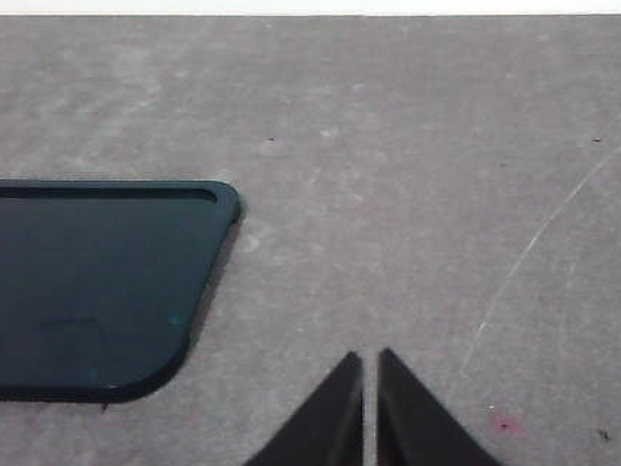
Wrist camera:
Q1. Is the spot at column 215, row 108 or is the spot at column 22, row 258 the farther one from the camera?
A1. The spot at column 215, row 108

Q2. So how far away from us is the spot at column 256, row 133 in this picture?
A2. Approx. 46.7 cm

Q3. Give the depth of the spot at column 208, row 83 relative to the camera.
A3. Approx. 54.5 cm

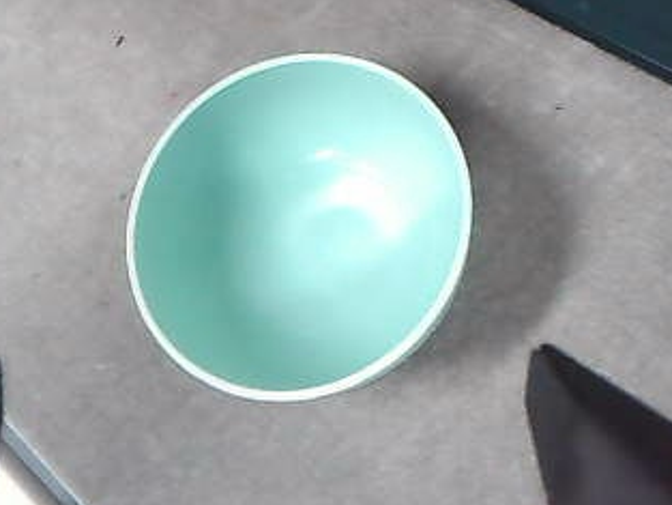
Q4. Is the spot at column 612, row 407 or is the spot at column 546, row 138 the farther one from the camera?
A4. The spot at column 546, row 138

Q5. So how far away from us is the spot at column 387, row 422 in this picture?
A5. Approx. 35.0 cm

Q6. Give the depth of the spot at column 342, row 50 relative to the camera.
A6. Approx. 39.5 cm

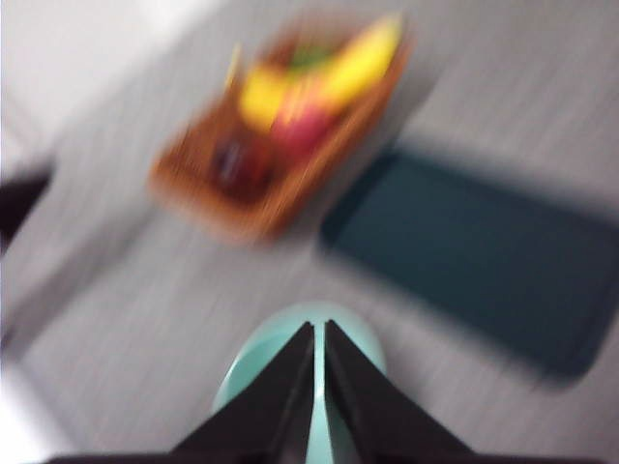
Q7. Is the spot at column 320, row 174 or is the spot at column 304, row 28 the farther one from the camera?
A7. The spot at column 304, row 28

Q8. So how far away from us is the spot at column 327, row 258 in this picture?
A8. Approx. 44.1 cm

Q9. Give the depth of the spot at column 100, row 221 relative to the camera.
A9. Approx. 56.6 cm

